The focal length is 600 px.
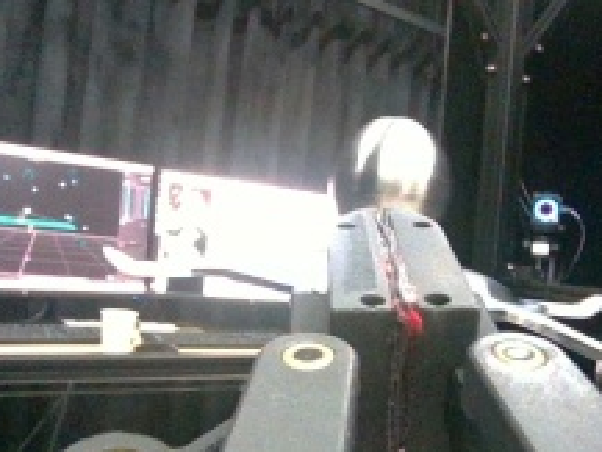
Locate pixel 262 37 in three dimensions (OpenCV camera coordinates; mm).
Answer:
(-136, -671, 2168)

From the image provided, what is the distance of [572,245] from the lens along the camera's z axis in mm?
1396

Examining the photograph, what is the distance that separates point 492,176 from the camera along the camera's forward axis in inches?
58.71

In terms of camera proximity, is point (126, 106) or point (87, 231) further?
point (126, 106)

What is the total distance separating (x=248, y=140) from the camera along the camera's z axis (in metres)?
2.140

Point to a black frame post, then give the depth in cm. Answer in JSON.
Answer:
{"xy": [500, 90], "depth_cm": 150.8}

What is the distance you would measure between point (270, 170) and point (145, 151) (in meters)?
0.447

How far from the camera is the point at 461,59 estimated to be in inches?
61.27

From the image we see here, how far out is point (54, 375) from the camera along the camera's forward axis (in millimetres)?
999

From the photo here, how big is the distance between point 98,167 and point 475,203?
3.140 ft

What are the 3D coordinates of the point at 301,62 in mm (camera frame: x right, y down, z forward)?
(2, -603, 2243)

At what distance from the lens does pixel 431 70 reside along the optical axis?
253.2 cm

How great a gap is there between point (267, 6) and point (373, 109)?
562 mm

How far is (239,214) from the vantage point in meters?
1.698

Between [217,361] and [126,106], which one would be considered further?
[126,106]

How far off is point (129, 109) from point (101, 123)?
0.097 metres

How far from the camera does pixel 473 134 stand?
1549 mm

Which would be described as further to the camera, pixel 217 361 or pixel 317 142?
pixel 317 142
